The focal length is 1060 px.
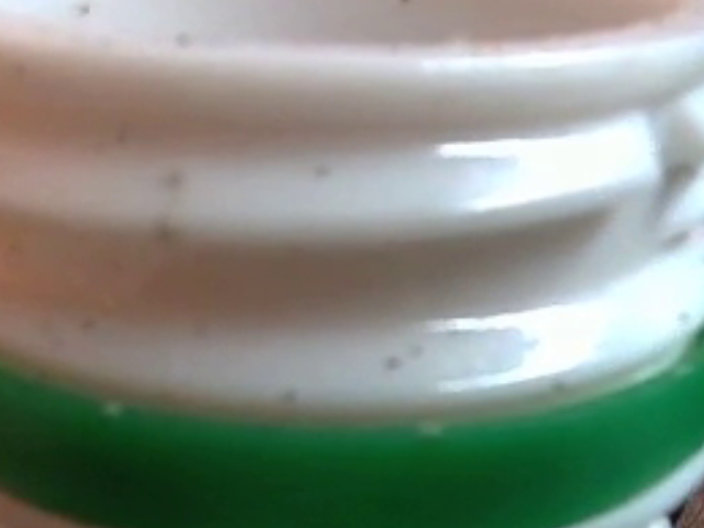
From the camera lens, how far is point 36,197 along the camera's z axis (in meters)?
0.051

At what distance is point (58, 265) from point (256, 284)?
10 mm

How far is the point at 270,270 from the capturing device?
4.9cm

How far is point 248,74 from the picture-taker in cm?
4.8

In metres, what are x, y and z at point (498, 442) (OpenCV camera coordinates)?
(0.007, 0.009, 0.052)

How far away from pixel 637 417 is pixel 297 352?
1.9cm

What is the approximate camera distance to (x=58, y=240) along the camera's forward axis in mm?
51

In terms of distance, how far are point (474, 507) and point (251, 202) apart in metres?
0.019

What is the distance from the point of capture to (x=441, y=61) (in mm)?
50

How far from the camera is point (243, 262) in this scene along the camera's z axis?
1.94 inches

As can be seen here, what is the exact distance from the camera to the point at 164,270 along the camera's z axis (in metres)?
0.050

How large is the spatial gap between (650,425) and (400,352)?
1.6 centimetres

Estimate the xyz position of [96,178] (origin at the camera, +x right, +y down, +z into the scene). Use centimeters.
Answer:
(-1.2, -0.4, 5.0)

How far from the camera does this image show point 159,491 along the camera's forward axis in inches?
1.98

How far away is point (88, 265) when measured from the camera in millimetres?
51

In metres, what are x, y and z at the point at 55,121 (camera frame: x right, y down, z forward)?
(-0.014, -0.007, 0.051)
